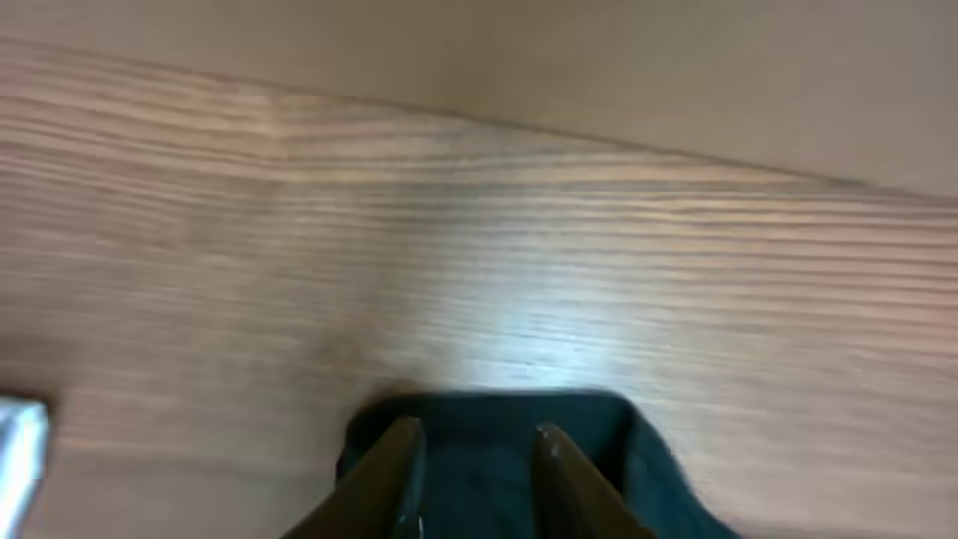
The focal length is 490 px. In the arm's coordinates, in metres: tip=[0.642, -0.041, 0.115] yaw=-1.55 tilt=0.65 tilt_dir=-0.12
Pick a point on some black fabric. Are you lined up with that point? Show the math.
Black fabric: at (476, 424)
Going straight down, the gripper lands at: (449, 400)
Gap right in the image ≈ 0.011 m
Gap up in the image ≈ -0.010 m
Image right, in the arm's axes = (cos(yaw), sin(yaw)) = (cos(-1.55), sin(-1.55)) = (0.021, -1.000)
Image up, in the arm's axes = (-sin(yaw), cos(yaw)) = (1.000, 0.021)
Move = gap right × image right + gap up × image up = 0.011 × (0.021, -1.000) + (-0.010) × (1.000, 0.021) = (-0.010, -0.011) m
Goal = tip + move = (0.642, -0.041) + (-0.010, -0.011) = (0.632, -0.052) m
Distance to move = √((-0.010)² + (-0.011)²) = 0.015 m
Lined up (within 0.02 m)? 0.015 < 0.02, so yes
